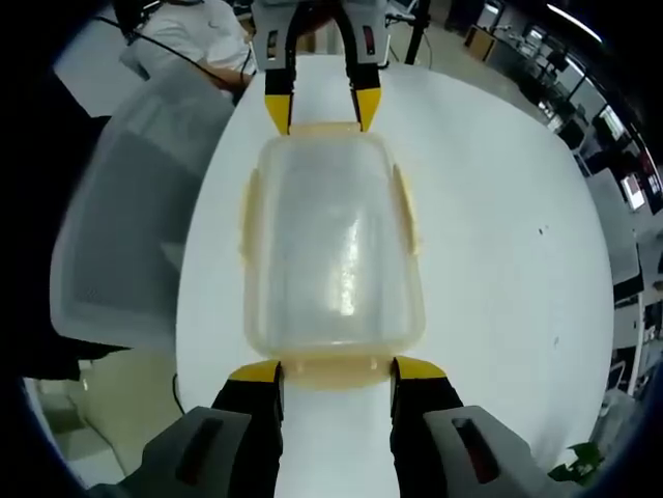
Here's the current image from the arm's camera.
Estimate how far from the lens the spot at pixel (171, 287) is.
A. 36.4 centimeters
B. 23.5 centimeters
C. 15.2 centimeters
B.

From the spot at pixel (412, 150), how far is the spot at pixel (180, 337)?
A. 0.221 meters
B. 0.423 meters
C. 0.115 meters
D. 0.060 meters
B.

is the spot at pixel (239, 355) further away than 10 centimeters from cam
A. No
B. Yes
B.

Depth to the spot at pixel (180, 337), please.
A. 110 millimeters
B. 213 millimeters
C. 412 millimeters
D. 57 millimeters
B.

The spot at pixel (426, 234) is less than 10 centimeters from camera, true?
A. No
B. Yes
A.

